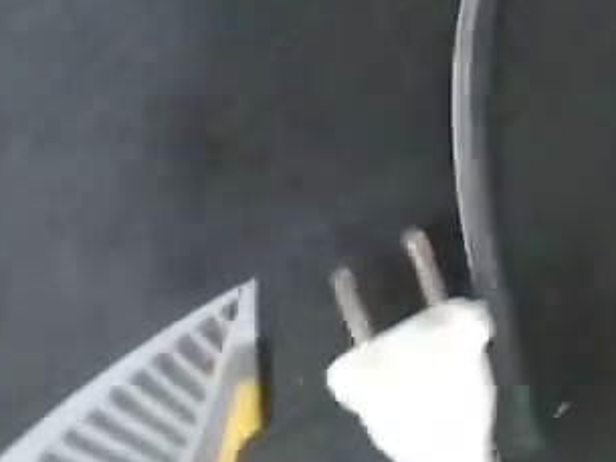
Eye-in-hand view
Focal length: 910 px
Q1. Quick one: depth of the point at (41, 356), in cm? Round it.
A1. 18 cm.

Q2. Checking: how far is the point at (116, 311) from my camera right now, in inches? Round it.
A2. 7 in.

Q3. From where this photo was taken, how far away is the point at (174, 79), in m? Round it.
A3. 0.17 m.

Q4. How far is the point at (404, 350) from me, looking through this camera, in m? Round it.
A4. 0.15 m.

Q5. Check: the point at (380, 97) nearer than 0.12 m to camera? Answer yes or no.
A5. No.

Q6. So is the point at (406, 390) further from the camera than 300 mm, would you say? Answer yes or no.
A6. No.

